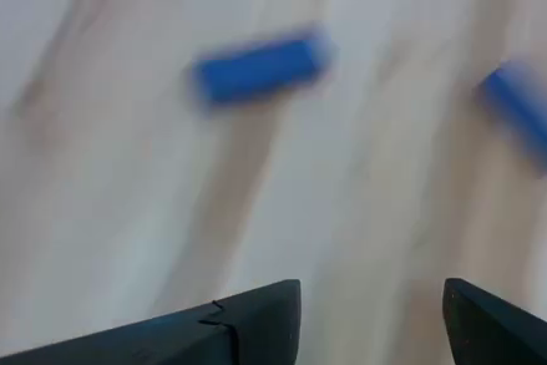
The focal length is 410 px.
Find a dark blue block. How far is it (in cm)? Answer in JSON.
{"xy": [238, 75], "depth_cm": 22.1}
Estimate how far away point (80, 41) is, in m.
0.222
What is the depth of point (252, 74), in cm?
22.2
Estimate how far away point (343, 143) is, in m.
0.240
